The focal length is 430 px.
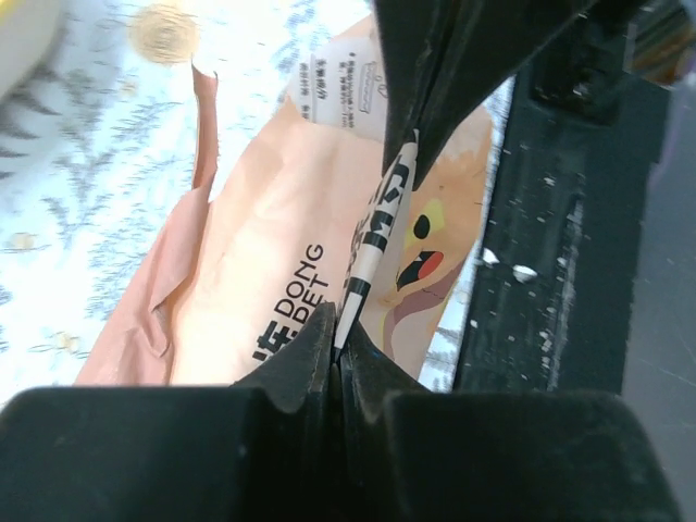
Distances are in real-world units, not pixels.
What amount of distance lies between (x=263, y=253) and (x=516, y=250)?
7.98 inches

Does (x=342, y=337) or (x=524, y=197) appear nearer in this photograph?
(x=342, y=337)

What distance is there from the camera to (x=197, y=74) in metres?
0.27

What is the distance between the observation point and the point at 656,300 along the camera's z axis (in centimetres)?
30.9

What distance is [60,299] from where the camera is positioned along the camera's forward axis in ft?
0.79

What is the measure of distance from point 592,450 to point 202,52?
0.30m

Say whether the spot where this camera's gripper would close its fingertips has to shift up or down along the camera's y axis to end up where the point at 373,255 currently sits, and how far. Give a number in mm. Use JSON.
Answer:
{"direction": "up", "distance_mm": 20}

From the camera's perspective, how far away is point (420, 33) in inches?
3.50

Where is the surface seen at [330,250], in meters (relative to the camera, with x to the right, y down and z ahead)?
(-0.003, -0.005, 0.159)

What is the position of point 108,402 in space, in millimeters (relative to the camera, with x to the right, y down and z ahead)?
(-18, 11, 33)

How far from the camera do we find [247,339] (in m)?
0.15

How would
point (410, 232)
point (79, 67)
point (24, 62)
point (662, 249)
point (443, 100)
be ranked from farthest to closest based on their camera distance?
1. point (662, 249)
2. point (79, 67)
3. point (24, 62)
4. point (410, 232)
5. point (443, 100)

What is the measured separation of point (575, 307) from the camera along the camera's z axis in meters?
0.30

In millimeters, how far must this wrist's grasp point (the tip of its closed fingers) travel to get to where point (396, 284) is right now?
29

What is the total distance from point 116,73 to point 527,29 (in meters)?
0.26

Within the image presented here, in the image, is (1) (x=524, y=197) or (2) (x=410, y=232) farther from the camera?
(1) (x=524, y=197)

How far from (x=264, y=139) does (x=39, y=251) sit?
6.17 inches

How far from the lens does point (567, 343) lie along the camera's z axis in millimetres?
292

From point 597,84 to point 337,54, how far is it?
0.25 m

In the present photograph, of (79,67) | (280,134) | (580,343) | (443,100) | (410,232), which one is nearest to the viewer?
(443,100)

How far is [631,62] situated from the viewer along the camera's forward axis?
0.33m

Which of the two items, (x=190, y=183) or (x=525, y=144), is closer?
(x=190, y=183)

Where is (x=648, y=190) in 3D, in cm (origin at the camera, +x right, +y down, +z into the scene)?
(23.5, -5.6, 32.0)

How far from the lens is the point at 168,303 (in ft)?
0.48

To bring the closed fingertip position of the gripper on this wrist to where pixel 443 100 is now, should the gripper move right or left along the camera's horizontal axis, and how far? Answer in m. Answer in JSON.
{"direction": "right", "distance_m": 0.026}

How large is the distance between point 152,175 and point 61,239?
0.06 meters

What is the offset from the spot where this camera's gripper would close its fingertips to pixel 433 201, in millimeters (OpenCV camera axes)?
(37, -42, 12)
